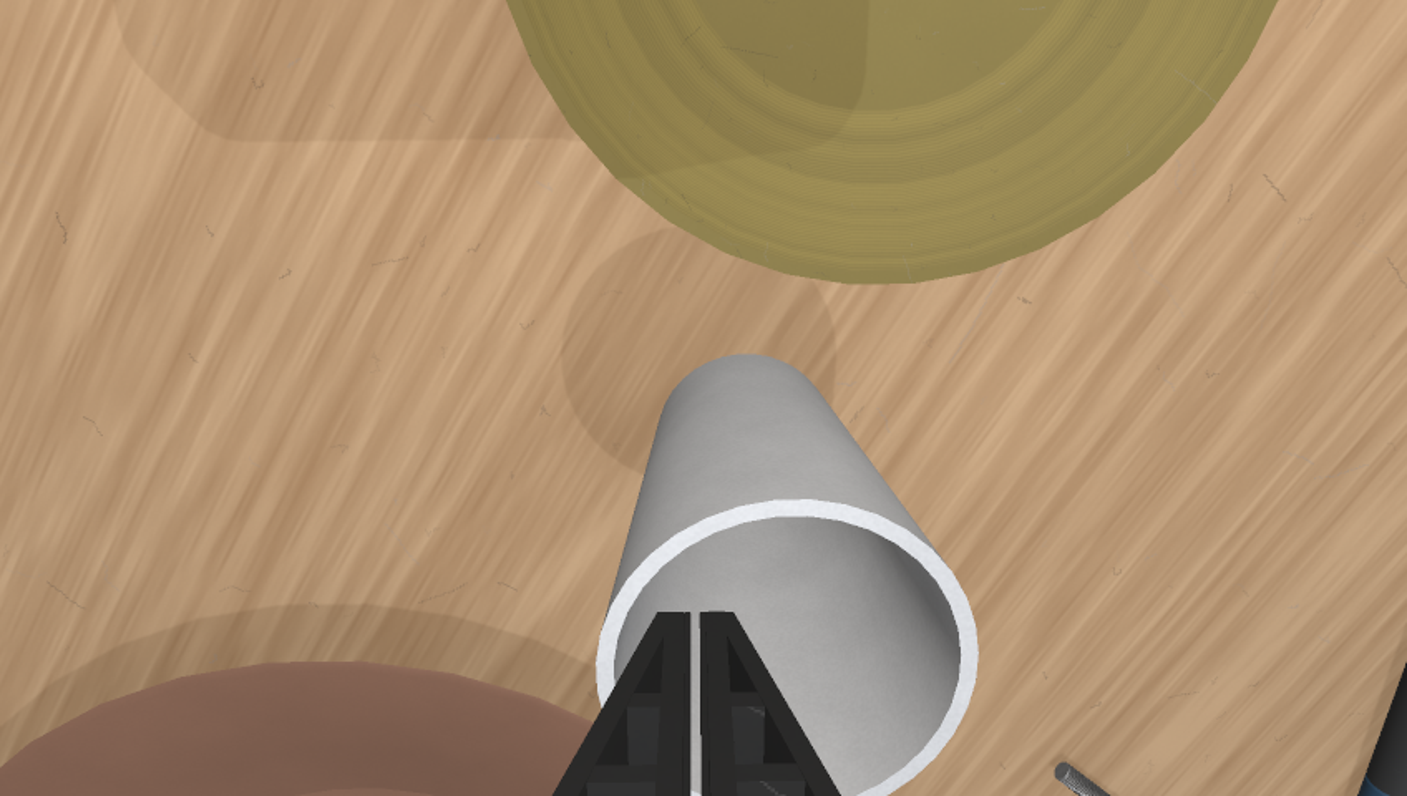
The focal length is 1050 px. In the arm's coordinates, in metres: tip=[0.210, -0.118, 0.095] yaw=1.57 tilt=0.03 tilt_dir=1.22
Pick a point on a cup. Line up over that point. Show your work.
Cup: at (797, 577)
Spot straight below the gripper: (678, 281)
Offset right in the picture ≈ 0.027 m
Offset up in the picture ≈ -0.063 m
Picture right, in the arm's axes = (cos(yaw), sin(yaw)) = (cos(1.57), sin(1.57)) = (0.001, 1.000)
Picture up, in the arm's axes = (-sin(yaw), cos(yaw)) = (-1.000, 0.001)
Move = offset right × picture right + offset up × picture up = 0.027 × (0.001, 1.000) + (-0.063) × (-1.000, 0.001) = (0.063, 0.027) m
Goal = tip + move = (0.210, -0.118) + (0.063, 0.027) = (0.273, -0.091) m
Distance to move = √(0.063² + 0.027²) = 0.069 m
Lined up before the move (within 0.02 m)? 0.069 ≥ 0.02, so no
